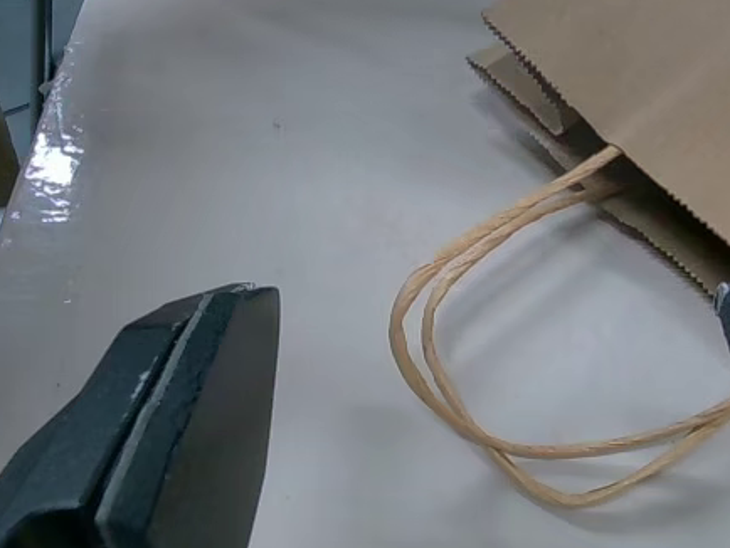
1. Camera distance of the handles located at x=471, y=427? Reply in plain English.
Relative to the camera, the handles located at x=471, y=427 sits at a depth of 6.1 inches.
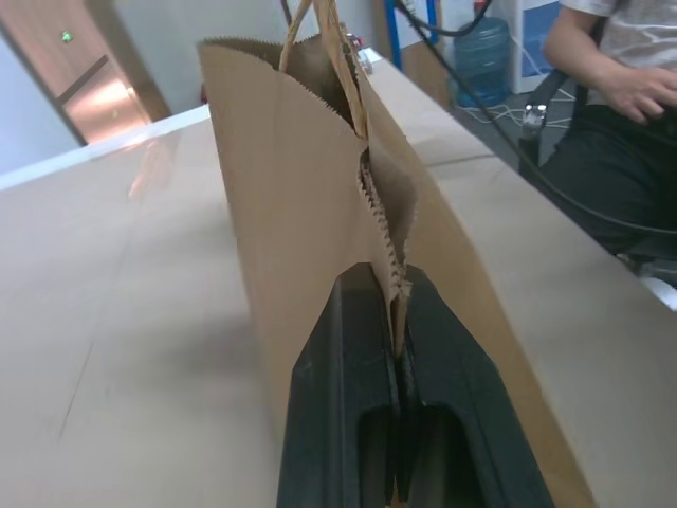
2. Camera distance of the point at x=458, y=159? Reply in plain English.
Relative to the camera, the point at x=458, y=159 sits at a depth of 15.1 inches.
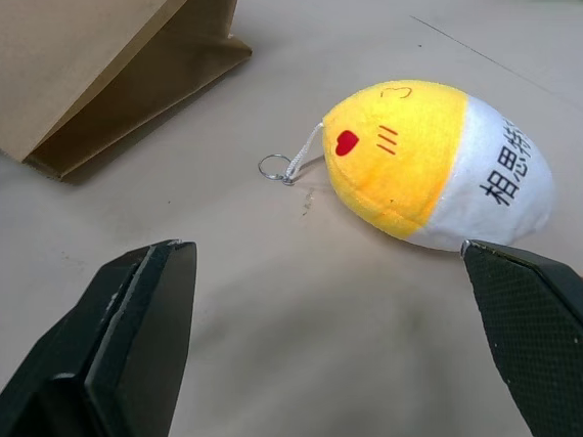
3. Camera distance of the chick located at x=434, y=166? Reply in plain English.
Relative to the camera, the chick located at x=434, y=166 sits at a depth of 5.8 inches.
